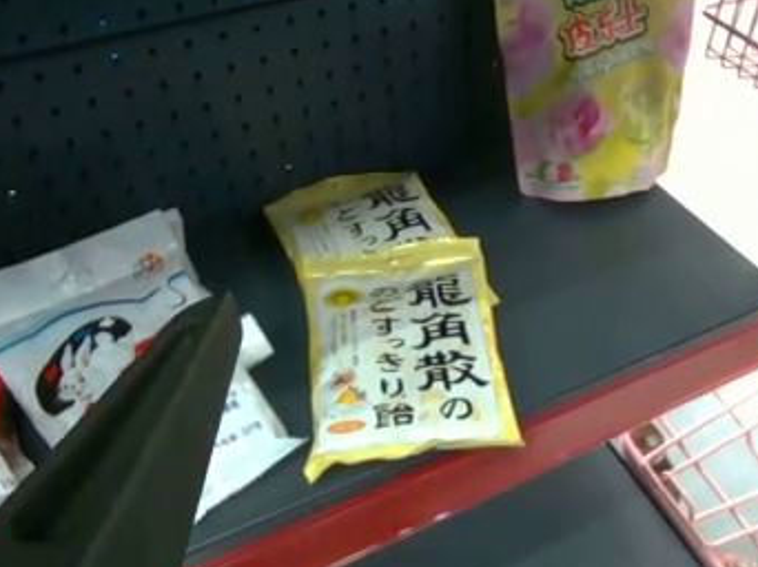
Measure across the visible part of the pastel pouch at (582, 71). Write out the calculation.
Actual span: about 14.6 cm
Edges: (504, 71), (681, 71)
Span in the image = 681 - 504 = 177 px
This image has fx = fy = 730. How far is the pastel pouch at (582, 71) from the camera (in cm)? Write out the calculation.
Distance = focal length * actual span / span in the image = 730 * 14.6 / 177 = 60.2 cm
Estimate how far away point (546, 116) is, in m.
0.58
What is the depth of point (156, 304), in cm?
46.5
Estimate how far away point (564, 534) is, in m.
0.83
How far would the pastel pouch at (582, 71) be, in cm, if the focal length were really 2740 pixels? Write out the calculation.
Distance = focal length * actual span / span in the image = 2740 * 14.6 / 177 = 226.0 cm
